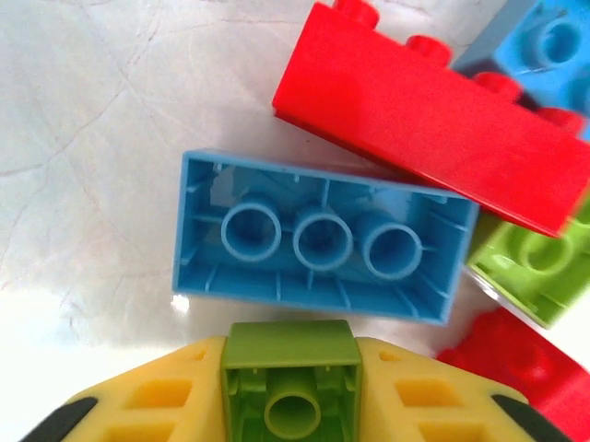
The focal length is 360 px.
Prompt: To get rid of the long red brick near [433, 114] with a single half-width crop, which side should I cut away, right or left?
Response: right

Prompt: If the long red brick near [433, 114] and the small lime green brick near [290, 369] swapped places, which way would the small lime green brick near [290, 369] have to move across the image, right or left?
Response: right

